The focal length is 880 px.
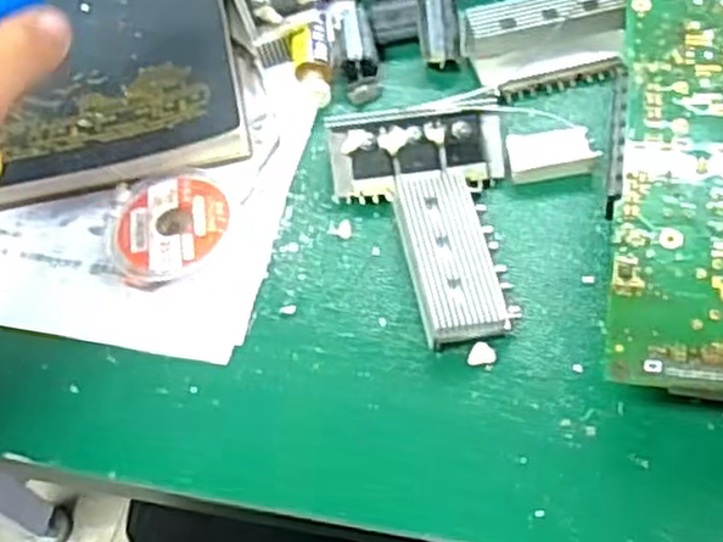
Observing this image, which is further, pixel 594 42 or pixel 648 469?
pixel 594 42

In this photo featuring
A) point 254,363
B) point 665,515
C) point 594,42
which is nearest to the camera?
point 665,515

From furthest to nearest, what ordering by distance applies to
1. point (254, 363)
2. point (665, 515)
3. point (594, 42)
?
1. point (594, 42)
2. point (254, 363)
3. point (665, 515)

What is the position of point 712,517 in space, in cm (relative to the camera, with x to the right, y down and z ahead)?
(11.6, 8.1, 28.1)

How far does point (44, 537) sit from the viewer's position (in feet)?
3.573

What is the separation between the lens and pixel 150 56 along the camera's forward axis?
39.7cm

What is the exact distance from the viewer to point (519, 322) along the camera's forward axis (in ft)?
1.066

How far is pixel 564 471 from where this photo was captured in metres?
0.294

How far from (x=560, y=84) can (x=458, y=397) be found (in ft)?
0.511

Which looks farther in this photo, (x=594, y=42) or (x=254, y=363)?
(x=594, y=42)

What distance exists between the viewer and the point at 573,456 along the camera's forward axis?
297 millimetres

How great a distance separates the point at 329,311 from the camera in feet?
1.110

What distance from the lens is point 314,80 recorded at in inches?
15.28

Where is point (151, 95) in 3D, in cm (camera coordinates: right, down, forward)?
(-8.8, -7.5, 38.5)

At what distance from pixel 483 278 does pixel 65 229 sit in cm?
17.2

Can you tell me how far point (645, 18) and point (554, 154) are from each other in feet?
0.228

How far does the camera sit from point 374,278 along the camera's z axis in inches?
13.55

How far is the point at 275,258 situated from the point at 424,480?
0.353ft

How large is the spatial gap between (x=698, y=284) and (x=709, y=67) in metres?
0.106

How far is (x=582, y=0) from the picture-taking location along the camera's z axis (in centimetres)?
37.7

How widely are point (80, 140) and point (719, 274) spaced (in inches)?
10.09

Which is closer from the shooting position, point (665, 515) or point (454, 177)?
point (665, 515)

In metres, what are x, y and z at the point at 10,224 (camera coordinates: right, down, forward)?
(-0.142, -0.019, 0.375)
